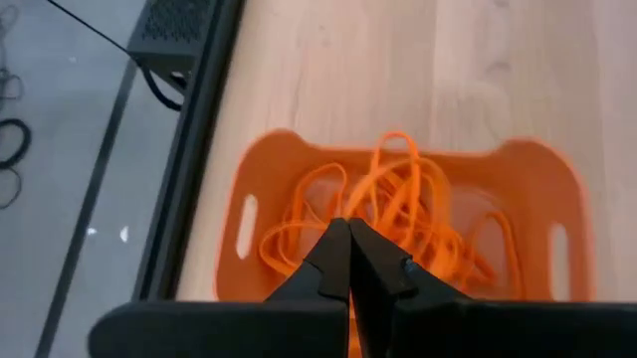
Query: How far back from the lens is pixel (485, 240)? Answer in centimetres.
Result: 17.8 cm
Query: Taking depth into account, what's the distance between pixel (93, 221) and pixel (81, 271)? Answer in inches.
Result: 7.8 in
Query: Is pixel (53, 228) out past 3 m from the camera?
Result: No
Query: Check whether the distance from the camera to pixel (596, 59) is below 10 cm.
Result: No
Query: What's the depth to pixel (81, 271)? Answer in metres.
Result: 1.249 m
